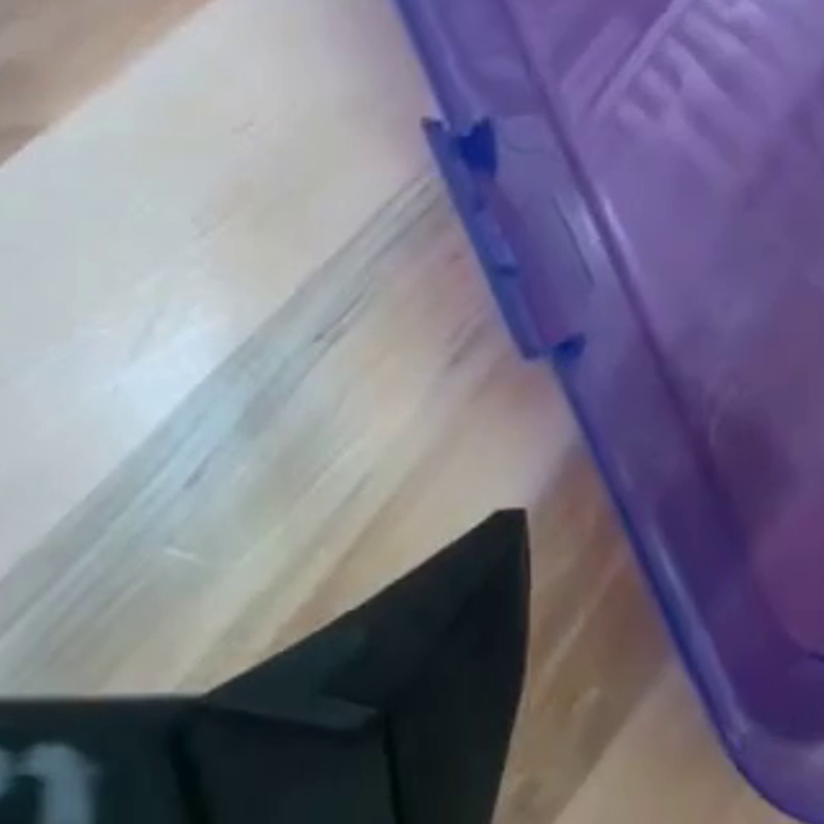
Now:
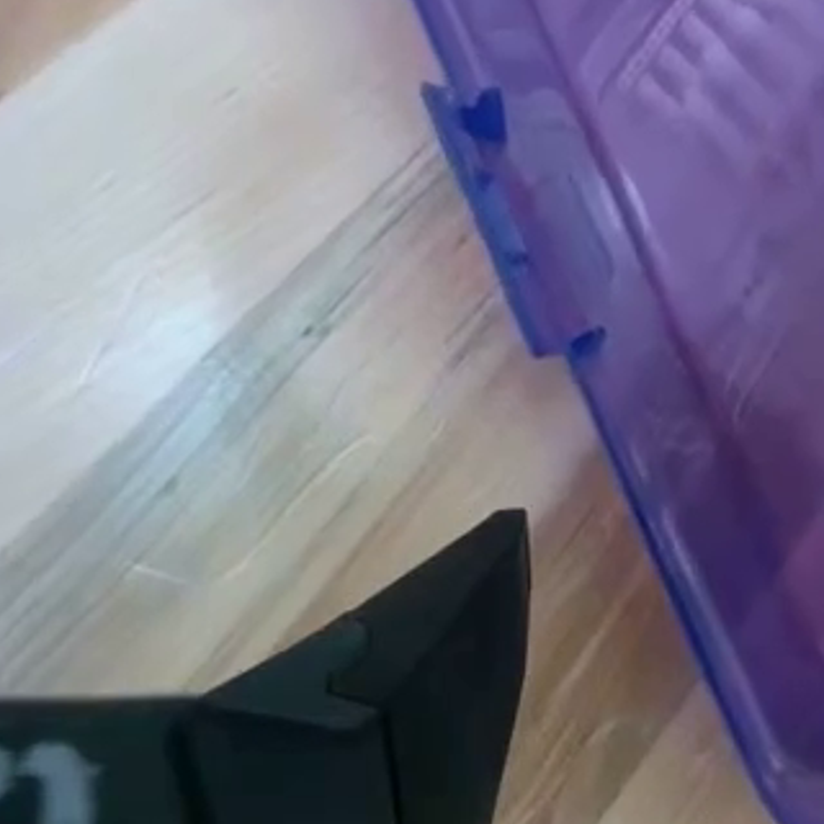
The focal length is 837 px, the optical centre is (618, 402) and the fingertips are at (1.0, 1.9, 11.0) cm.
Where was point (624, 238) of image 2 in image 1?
[603, 255]
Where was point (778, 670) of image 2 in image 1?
[744, 645]
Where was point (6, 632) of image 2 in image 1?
[47, 611]
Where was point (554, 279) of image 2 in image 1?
[541, 291]
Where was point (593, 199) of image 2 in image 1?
[575, 220]
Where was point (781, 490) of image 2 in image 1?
[751, 486]
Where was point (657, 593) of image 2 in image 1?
[636, 579]
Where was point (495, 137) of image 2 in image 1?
[487, 165]
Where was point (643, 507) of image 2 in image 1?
[624, 500]
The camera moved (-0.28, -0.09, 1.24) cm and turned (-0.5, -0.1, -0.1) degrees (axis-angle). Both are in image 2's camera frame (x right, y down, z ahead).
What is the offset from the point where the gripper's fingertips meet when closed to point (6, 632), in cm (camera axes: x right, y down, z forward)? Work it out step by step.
Same point in image 1: (47, 611)
Lens distortion: small
With the camera's turn undone = (47, 611) rotated by (0.5, 0.1, 0.1) degrees = (50, 602)
Disparity in x = 50 − 6 = 44 px
Pixels from centre = 50 − 618 = -568 px
Depth = (focal length × move right − pixels from centre × move ahead) / disparity = (837 × (-0.28) − (-568) × 1.24) / 44 = (-234.36 − (-704.32)) / 44 = 469.96 / 44 = 10.7 cm
Right of the camera = (x − centre x) × depth / focal length = (6 − 618) × 10.7 / 837 = -7.8 cm
Down from the camera = (y − centre y) × depth / focal length = (632 − 402) × 10.7 / 837 = 2.9 cm
Offset = (right, down, depth) − fingertips = (-7.8, 2.9, 10.7) − (1.0, 1.9, 11.0) = (-8.8, 1.0, -0.3) cm
Between the fingers? no
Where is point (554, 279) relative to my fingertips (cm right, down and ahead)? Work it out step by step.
Same point in image 1: (541, 291)
Lens distortion: small
With the camera's turn undone = (541, 291) rotated by (0.5, 0.1, 0.1) degrees = (543, 283)
Disparity in x = 543 − 554 = -11 px
Pixels from centre = 543 − 618 = -75 px
Depth = (focal length × move right − pixels from centre × move ahead) / disparity = (837 × (-0.28) − (-75) × 1.24) / (-11) = (-234.36 − (-93)) / (-11) = -141.36 / (-11) = 12.9 cm
Right of the camera = (x − centre x) × depth / focal length = (554 − 618) × 12.9 / 837 = -1.0 cm
Down from the camera = (y − centre y) × depth / focal length = (279 − 402) × 12.9 / 837 = -1.9 cm
Offset = (right, down, depth) − fingertips = (-1.0, -1.9, 12.9) − (1.0, 1.9, 11.0) = (-2.0, -3.8, 1.9) cm
Between the fingers? no
